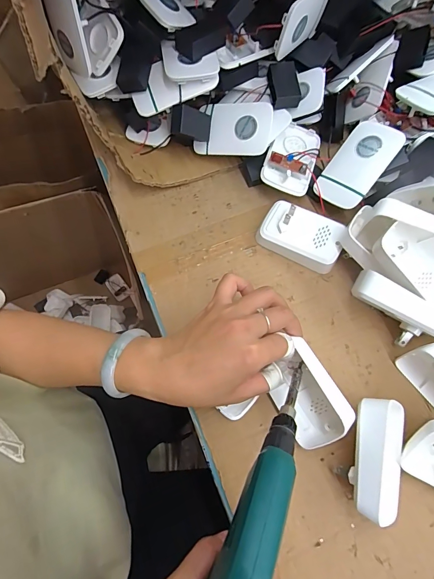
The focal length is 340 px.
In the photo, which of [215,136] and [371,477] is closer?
[371,477]

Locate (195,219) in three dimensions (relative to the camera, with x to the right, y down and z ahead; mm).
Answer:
(-26, -84, 404)

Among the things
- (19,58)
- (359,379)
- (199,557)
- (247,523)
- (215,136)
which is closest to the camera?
(247,523)

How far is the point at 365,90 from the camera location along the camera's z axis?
415 millimetres

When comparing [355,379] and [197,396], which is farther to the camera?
[355,379]

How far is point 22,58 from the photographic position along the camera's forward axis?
1186 millimetres

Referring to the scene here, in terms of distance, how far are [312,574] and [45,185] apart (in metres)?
0.96

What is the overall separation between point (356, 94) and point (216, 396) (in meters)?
0.41

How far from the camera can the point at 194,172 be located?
419mm

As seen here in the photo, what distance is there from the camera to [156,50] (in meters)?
0.37

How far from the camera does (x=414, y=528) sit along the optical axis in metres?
0.29

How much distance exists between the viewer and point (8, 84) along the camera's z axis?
3.747 feet

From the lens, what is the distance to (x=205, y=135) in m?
0.40

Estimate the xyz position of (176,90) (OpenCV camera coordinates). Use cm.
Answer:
(-4.3, -21.4, 36.2)

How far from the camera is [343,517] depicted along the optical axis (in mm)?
298

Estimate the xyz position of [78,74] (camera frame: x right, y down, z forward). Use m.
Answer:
(-0.159, -0.246, 0.384)

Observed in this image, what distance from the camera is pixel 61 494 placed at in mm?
264

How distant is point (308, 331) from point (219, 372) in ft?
0.46

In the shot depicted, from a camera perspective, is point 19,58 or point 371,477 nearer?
point 371,477

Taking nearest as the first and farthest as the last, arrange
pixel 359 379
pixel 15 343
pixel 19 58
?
pixel 15 343
pixel 359 379
pixel 19 58

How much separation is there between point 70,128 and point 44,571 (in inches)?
45.28

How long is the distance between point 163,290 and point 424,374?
0.922 feet

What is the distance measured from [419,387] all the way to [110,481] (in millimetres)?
320
